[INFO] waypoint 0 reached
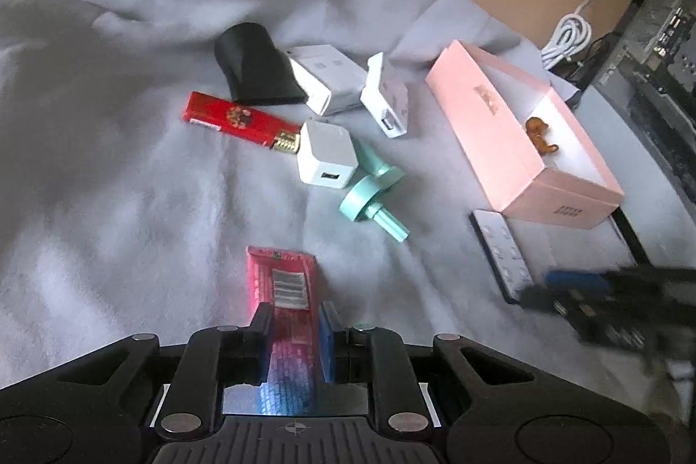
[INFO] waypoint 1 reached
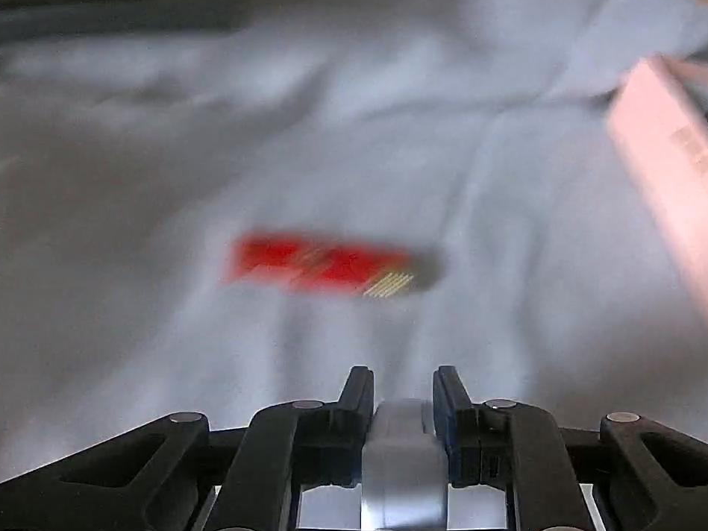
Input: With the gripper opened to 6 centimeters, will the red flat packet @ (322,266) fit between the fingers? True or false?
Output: True.
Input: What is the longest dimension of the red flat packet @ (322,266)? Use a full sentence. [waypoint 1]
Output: Measured along its longest side, the red flat packet @ (322,266) is about 9.2 centimeters.
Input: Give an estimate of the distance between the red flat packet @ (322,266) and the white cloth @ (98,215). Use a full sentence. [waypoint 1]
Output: The actual distance between the red flat packet @ (322,266) and the white cloth @ (98,215) is close to 11.4 centimeters.
